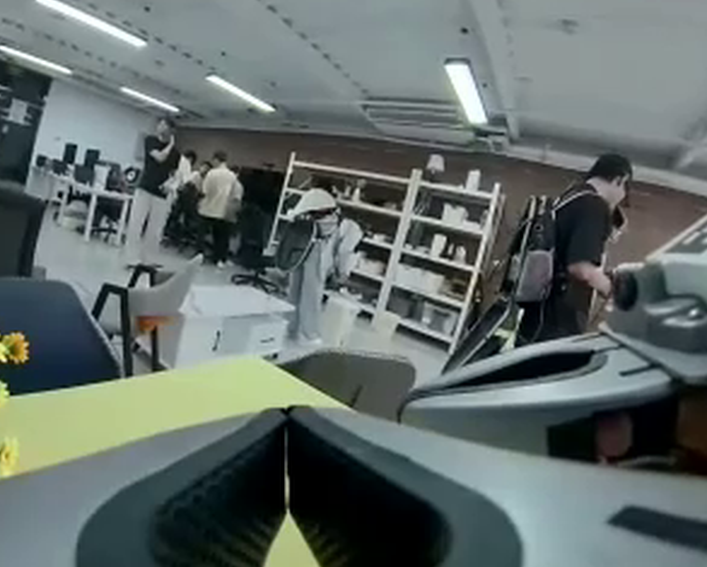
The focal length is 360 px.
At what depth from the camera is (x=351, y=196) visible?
195.19 inches

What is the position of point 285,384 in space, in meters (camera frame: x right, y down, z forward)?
(-0.131, 0.206, 0.721)

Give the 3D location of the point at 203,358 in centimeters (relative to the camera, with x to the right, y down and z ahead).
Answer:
(-85.3, 45.6, 200.2)

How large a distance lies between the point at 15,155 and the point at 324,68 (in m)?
4.755

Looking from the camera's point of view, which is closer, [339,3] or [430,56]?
[339,3]

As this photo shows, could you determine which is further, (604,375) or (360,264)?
(360,264)

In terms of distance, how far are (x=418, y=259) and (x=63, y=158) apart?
5.212 m

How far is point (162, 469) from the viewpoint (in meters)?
0.068

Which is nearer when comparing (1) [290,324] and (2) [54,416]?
(2) [54,416]

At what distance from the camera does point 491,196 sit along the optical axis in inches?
160.83

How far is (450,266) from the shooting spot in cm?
447.4

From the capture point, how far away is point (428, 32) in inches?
107.84

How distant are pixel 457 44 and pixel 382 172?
2.145 m

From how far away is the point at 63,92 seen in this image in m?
3.794

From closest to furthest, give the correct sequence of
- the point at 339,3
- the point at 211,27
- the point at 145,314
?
the point at 145,314, the point at 339,3, the point at 211,27

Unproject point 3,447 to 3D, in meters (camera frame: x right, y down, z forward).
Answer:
(-0.268, 0.145, 0.201)

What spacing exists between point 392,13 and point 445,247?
266.7cm

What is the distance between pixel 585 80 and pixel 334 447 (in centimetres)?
388.4

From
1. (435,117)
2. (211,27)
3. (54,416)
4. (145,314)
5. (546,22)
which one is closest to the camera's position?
(54,416)

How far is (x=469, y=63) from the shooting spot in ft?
8.254

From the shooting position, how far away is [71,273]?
9.089 ft

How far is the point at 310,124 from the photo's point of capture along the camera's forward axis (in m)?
5.068

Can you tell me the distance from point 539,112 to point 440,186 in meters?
1.416
